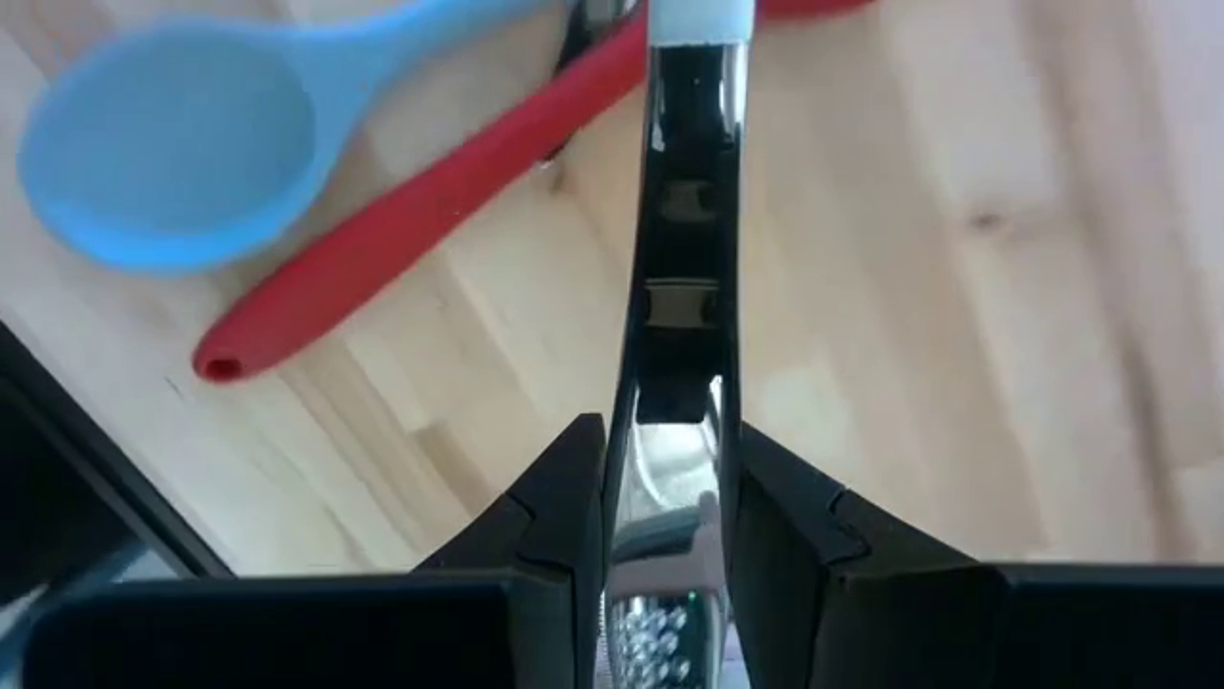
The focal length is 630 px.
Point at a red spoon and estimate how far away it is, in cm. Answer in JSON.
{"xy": [354, 259], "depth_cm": 16.9}
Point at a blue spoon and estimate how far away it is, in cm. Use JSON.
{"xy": [194, 125], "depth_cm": 15.8}
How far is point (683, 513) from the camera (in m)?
0.088
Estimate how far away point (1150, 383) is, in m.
0.187
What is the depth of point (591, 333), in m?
0.190
